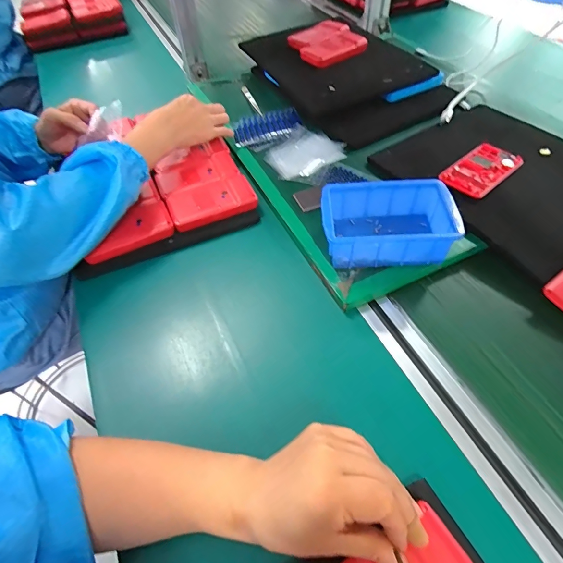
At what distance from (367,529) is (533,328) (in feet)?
1.01

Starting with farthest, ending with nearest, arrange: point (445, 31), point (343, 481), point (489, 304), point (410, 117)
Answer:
point (445, 31) → point (410, 117) → point (489, 304) → point (343, 481)

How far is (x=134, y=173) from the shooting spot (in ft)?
1.52

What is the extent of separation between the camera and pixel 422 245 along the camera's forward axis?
1.367 ft

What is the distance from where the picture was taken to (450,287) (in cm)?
45.4

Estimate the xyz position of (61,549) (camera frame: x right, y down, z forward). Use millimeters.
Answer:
(-151, 184, 256)

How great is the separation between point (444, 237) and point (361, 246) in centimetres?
8.8

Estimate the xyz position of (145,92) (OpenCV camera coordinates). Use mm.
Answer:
(-426, -591, 1166)

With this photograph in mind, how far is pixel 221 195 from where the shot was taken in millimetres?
536

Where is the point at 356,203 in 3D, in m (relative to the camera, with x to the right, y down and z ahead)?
(0.095, -0.099, 0.474)

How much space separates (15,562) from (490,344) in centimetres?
45.3

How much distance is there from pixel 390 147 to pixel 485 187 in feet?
0.52

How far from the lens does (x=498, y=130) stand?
59.5 cm

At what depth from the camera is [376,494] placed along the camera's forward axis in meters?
0.22

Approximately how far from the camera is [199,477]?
0.875 feet

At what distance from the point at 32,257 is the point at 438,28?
1200 mm

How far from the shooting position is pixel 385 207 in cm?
48.3

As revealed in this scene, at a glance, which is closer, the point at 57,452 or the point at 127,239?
the point at 57,452

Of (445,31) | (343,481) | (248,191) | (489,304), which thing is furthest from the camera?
(445,31)

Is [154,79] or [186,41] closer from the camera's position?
[186,41]

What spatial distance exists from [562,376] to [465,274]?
144mm

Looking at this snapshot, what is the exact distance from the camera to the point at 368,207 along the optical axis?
0.48 meters
